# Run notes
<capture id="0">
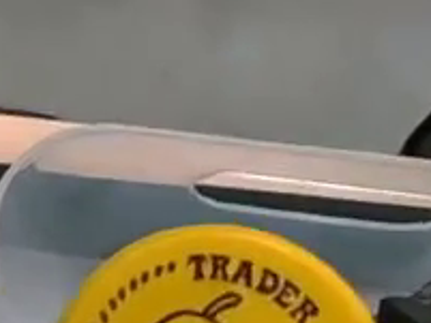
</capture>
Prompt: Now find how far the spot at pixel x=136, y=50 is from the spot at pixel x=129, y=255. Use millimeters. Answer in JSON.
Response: {"value_mm": 1170}

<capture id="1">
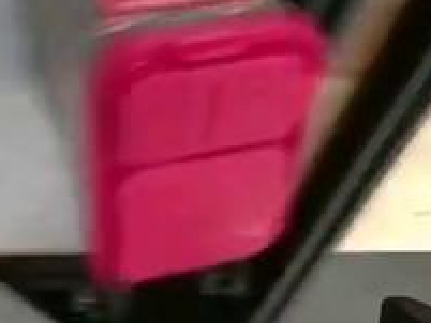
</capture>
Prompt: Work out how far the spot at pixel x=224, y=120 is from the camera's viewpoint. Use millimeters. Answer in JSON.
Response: {"value_mm": 147}

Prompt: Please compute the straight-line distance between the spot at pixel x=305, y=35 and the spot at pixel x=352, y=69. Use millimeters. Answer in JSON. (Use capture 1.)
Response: {"value_mm": 128}

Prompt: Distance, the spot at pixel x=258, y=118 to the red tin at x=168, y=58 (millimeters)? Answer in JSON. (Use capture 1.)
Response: {"value_mm": 26}

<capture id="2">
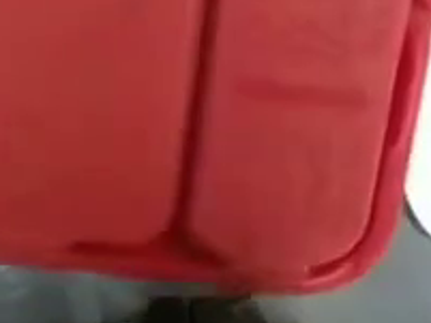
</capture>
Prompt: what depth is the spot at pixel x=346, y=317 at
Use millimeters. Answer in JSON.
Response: {"value_mm": 180}

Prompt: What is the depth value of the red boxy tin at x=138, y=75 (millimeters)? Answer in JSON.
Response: {"value_mm": 75}

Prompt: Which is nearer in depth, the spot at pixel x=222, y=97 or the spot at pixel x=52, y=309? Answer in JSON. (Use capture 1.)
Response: {"value": "spot at pixel x=222, y=97"}

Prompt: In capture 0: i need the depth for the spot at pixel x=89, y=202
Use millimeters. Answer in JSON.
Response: {"value_mm": 147}

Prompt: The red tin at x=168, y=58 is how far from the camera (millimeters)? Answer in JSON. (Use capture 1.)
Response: {"value_mm": 135}

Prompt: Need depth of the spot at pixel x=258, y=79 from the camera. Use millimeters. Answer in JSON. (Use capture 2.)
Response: {"value_mm": 77}

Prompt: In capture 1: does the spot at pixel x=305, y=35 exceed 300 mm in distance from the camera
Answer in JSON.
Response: {"value": false}

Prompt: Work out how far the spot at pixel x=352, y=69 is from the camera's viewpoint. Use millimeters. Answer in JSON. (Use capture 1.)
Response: {"value_mm": 269}

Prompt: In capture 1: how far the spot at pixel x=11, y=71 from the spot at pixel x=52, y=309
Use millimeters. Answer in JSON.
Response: {"value_mm": 103}

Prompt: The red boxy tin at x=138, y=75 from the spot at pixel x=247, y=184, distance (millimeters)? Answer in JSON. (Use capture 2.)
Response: {"value_mm": 17}

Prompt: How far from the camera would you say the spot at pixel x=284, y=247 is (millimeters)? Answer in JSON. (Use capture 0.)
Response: {"value_mm": 100}

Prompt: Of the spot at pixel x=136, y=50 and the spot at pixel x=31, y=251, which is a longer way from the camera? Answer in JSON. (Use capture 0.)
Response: {"value": "spot at pixel x=136, y=50"}

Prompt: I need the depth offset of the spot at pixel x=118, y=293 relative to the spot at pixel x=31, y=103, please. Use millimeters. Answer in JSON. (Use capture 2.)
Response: {"value_mm": 93}

